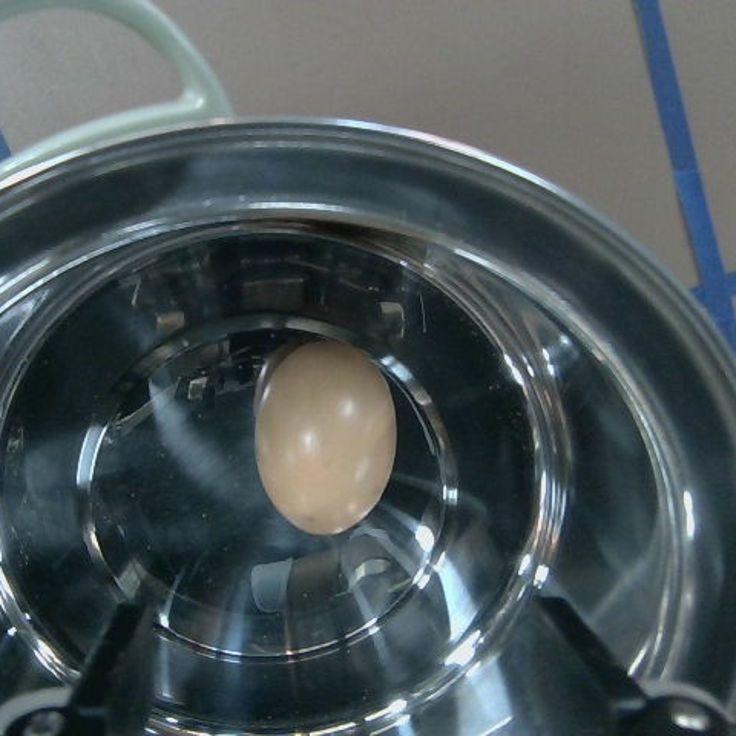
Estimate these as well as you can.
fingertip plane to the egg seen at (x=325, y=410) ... 3.1 inches.
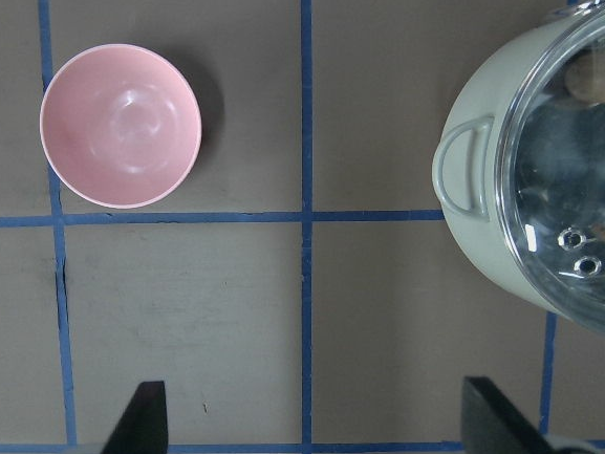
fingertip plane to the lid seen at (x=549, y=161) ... 10.4 inches.
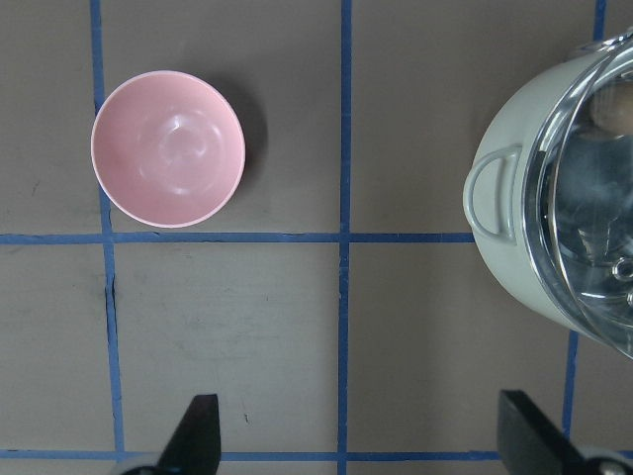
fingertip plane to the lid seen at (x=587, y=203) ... 10.3 inches.
